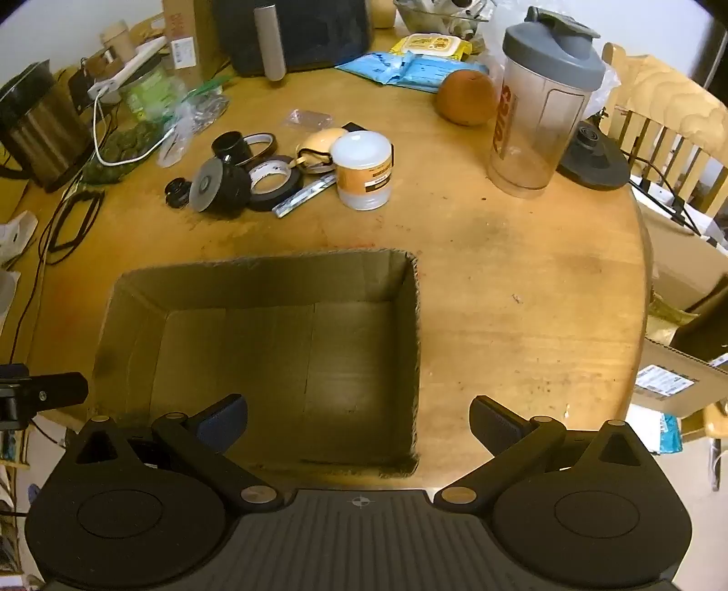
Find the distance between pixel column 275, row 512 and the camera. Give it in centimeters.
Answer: 5.2 centimeters
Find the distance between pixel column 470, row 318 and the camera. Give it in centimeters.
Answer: 27.5 centimeters
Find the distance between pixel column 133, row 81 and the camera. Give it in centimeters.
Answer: 37.3 centimeters
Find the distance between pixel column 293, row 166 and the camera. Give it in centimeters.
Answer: 33.1 centimeters
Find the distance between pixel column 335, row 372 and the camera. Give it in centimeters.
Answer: 26.0 centimeters
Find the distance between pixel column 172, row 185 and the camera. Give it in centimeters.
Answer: 34.5 centimeters
